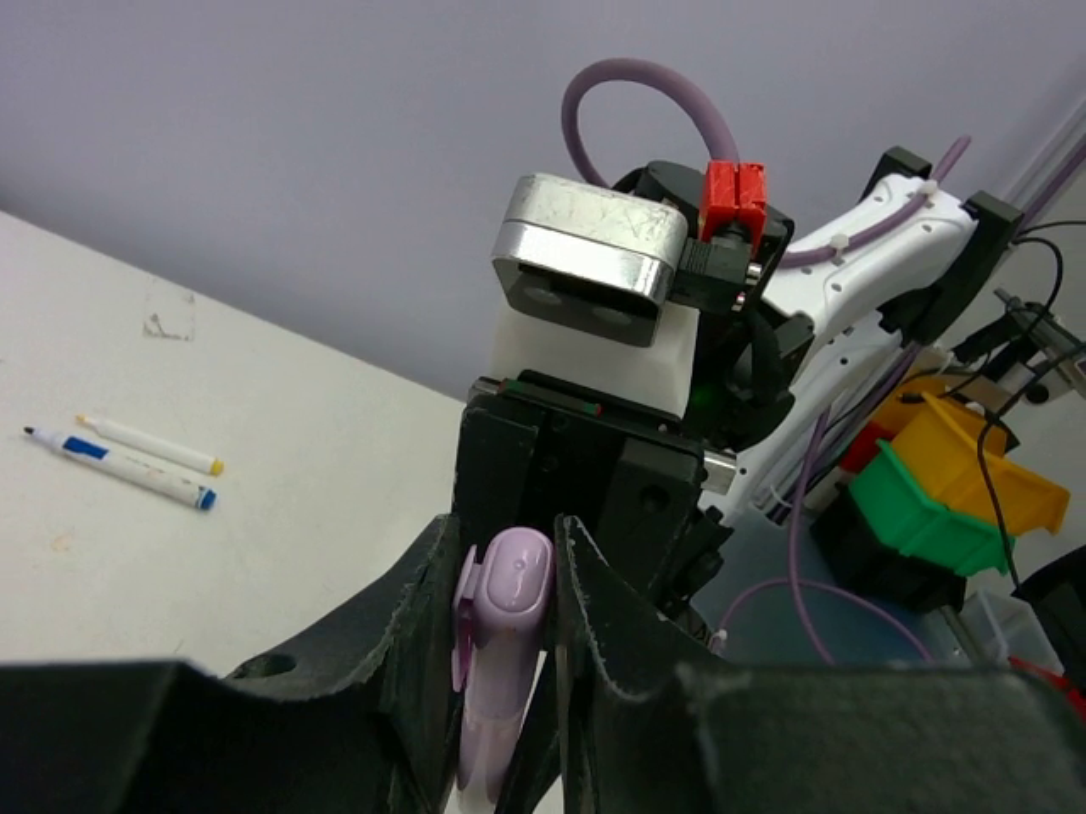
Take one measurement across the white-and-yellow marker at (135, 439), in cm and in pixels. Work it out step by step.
Actual size ≈ 11.5 cm
Edge pixels: (76, 418), (223, 470)
Apparent size = sqrt((223 - 76)^2 + (470 - 418)^2) = 156 px
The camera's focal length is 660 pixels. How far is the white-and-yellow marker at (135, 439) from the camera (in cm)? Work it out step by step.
Distance = focal length * actual size / apparent size = 660 * 11.5 / 156 = 48.7 cm
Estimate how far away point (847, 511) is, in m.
0.848
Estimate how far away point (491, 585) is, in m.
0.121
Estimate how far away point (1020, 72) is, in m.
0.620
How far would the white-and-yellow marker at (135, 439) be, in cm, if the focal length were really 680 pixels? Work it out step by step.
Distance = focal length * actual size / apparent size = 680 * 11.5 / 156 = 50.1 cm
